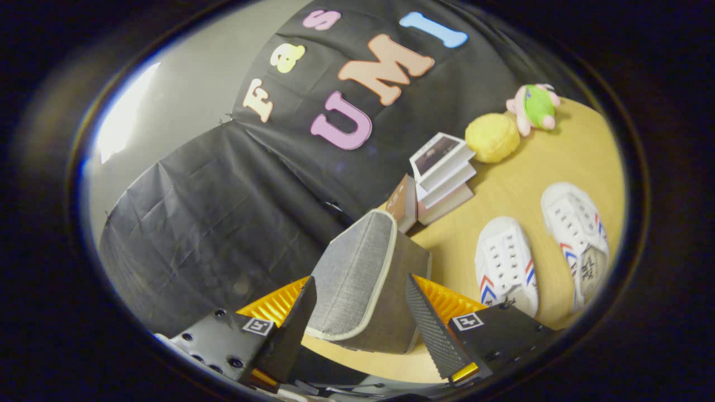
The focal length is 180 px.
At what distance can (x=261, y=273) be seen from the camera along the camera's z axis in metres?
0.761

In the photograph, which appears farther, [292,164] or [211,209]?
[292,164]

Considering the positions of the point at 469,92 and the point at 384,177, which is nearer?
the point at 469,92

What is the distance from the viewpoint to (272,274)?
2.591 feet

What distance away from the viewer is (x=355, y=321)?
6.65 inches

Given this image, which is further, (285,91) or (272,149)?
(272,149)

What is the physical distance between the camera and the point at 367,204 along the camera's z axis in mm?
1197

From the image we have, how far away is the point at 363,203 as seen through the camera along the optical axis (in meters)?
1.206

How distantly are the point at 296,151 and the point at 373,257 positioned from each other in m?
1.068

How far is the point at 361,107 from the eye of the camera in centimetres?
77.5

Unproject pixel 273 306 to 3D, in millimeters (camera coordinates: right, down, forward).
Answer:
(-53, 67, 85)

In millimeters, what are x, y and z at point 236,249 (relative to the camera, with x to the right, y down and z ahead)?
(-636, 238, 747)

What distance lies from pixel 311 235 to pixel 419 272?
85.1 cm

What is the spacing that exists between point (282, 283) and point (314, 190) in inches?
27.65

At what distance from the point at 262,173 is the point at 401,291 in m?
1.152

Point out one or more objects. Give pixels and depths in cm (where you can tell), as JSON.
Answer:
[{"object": "box", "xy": [363, 279], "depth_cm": 21.8}, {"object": "ball", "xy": [492, 137], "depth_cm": 33.3}, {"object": "plush toy", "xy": [533, 107]}, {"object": "table", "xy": [503, 195], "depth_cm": 30.8}]

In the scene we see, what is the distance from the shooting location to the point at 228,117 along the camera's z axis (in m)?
1.046

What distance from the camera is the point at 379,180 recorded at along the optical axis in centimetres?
105.0
